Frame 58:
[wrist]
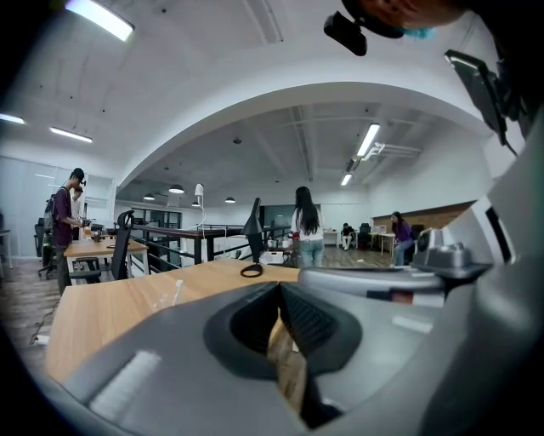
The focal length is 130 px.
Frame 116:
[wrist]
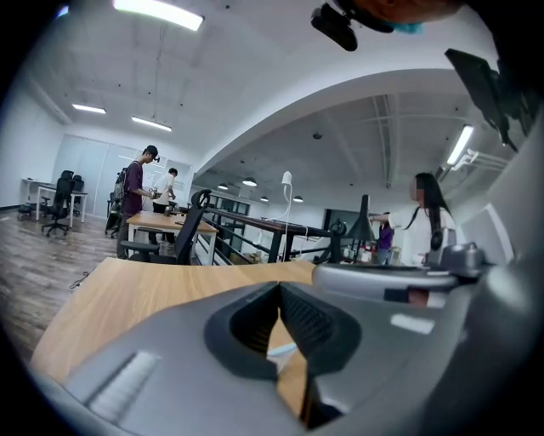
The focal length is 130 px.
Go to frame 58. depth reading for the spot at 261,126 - 273 centimeters
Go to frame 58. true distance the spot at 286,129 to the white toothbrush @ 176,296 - 360 centimeters
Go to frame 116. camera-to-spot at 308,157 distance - 394 centimeters
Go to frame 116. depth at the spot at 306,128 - 272 centimeters
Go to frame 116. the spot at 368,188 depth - 449 centimeters
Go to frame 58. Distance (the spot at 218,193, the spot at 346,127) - 578 centimeters
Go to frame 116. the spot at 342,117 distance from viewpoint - 214 centimeters
